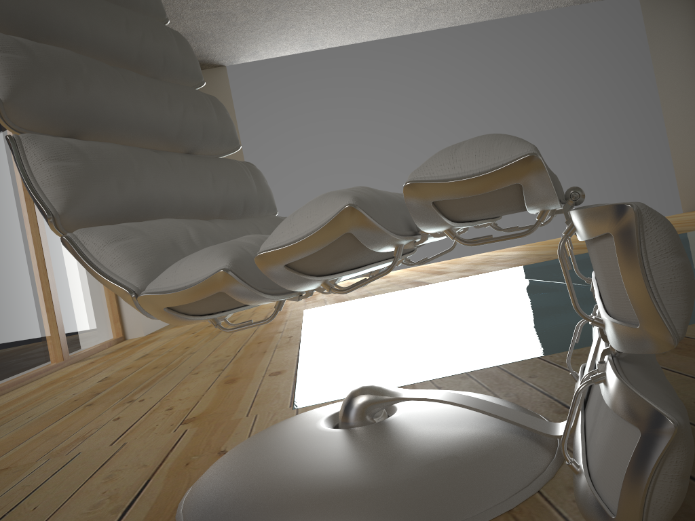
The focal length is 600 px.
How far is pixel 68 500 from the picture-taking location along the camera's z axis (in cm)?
96

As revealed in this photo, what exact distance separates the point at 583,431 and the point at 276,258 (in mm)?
394

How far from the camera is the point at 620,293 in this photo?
1.67 feet

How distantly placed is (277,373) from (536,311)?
0.83 m

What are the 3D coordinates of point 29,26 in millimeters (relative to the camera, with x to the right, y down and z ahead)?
(-453, -309, 858)

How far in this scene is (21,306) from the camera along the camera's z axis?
2805mm

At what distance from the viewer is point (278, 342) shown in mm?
2401

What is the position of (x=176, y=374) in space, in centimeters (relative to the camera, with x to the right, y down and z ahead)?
(-59, 46, 207)

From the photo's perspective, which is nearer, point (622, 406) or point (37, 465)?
point (622, 406)

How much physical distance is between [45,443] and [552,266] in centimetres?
266

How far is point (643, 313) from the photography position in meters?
0.48

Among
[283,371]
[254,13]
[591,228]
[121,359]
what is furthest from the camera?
[254,13]

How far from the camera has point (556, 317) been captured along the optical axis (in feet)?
5.66

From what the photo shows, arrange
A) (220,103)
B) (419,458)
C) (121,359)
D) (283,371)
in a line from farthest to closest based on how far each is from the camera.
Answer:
(121,359)
(283,371)
(220,103)
(419,458)

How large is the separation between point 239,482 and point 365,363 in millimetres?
868

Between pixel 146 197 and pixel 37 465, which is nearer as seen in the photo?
pixel 146 197

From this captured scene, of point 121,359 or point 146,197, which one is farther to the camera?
point 121,359

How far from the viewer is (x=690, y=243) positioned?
122 inches

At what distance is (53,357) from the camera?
9.93 feet

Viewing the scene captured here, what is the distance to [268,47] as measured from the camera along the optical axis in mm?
5995

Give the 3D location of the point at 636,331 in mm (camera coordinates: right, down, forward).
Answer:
(238, 73, 495)

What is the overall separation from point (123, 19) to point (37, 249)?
243cm

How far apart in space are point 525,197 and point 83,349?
3.39 m
